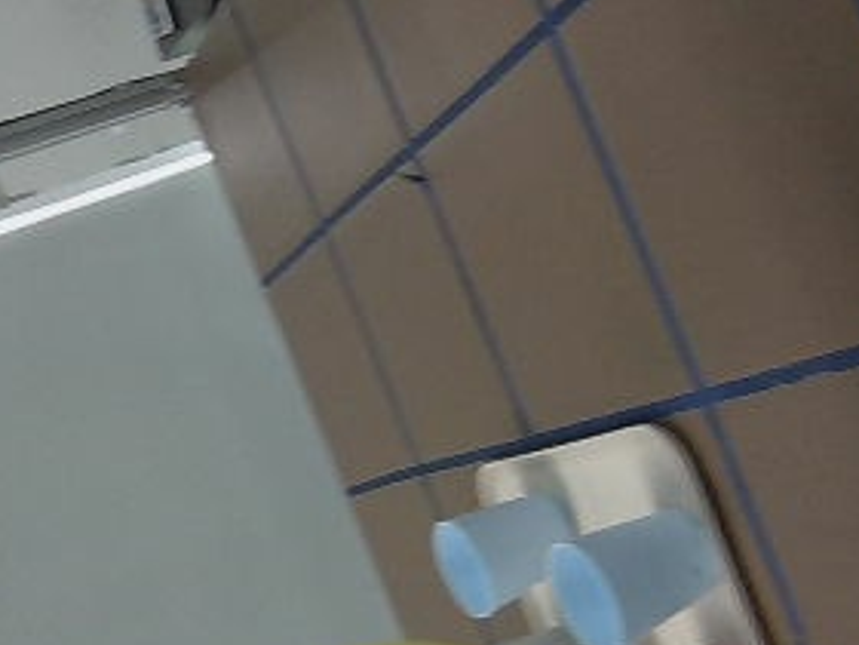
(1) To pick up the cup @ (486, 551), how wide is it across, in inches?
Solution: Roughly 2.5 in.
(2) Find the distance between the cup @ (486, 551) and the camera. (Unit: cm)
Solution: Roughly 102.2 cm.
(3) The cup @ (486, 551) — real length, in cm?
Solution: Roughly 10.3 cm.
